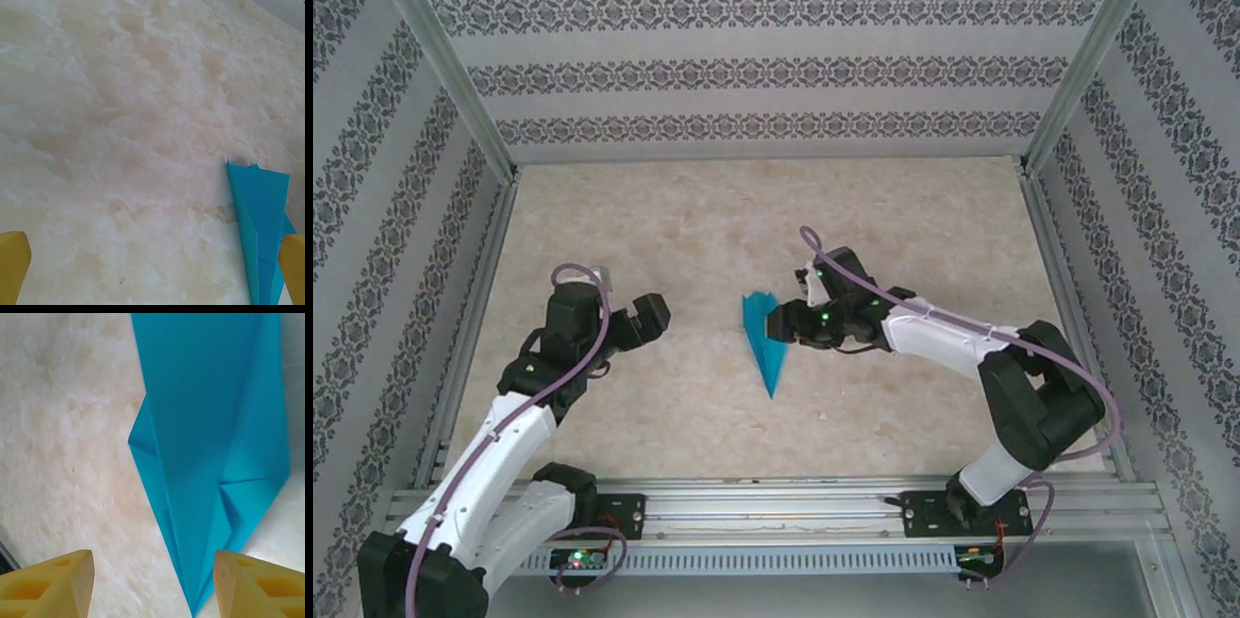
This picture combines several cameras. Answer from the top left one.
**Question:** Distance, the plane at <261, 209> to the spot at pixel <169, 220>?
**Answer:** Best guess: 0.107 metres.

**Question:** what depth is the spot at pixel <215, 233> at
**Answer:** Its depth is about 0.289 metres.

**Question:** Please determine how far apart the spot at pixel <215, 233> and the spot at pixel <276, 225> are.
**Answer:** About 0.067 metres, straight-line.

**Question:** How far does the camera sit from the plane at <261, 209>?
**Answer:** Approximately 0.284 metres.

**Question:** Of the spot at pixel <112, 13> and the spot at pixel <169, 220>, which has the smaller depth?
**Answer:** The spot at pixel <169, 220>.

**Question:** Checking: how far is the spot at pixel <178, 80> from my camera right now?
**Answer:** I'd estimate 0.338 metres.

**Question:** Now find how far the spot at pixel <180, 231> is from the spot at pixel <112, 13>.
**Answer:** I get 0.282 metres.

